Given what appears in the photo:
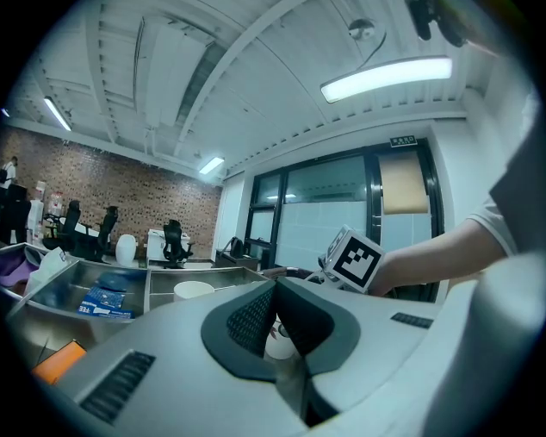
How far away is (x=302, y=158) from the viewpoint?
228.7cm

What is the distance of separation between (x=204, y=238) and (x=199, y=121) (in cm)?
310.7

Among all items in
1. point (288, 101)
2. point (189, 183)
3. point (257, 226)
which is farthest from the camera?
point (189, 183)

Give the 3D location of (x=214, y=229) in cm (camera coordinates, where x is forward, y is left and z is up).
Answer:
(396.1, 185.9, -36.1)

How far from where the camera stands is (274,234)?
2.549m

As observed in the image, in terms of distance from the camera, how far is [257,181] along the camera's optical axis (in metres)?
3.314

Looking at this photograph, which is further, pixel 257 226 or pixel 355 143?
pixel 257 226

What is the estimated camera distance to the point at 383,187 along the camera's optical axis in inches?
54.19

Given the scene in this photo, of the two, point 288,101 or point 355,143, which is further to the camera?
point 355,143

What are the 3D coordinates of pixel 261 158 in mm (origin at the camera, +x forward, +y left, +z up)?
(2681, 258, 1320)

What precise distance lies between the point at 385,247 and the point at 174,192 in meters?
4.599

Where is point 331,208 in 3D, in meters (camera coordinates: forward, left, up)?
(1.899, -0.912, 0.159)

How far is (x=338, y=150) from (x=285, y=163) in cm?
107.9

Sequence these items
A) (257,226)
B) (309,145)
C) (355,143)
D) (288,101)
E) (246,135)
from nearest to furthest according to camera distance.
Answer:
(288,101) → (355,143) → (309,145) → (246,135) → (257,226)

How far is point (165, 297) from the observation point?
0.916ft

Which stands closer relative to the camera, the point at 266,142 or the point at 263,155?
the point at 266,142

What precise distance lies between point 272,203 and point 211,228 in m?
2.326

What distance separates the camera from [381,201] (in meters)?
1.380

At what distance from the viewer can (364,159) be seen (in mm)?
1566

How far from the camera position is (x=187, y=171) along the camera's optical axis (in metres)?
3.217

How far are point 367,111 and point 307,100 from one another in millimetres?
845

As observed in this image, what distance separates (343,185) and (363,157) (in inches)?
21.19

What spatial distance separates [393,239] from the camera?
4.055 ft
